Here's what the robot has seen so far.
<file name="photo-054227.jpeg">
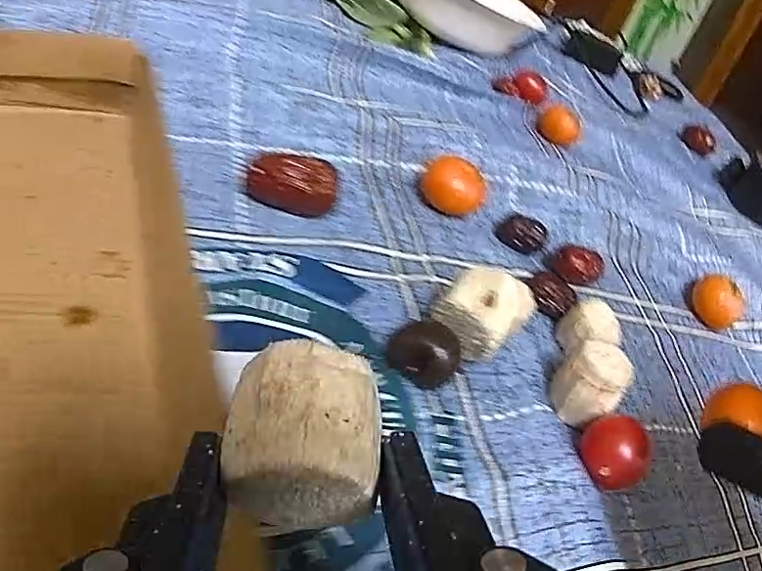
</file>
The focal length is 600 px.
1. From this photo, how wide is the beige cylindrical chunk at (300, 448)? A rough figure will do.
3 centimeters
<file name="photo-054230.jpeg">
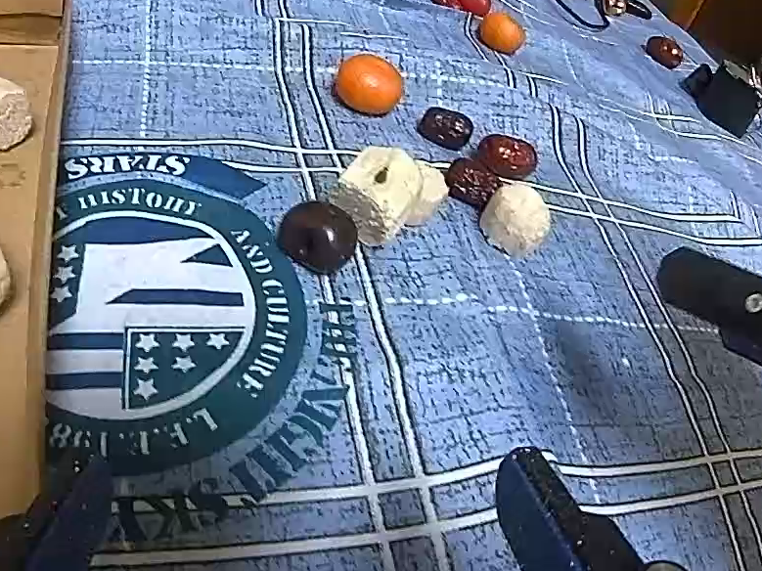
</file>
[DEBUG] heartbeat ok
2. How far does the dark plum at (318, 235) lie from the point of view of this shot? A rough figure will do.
21 centimeters
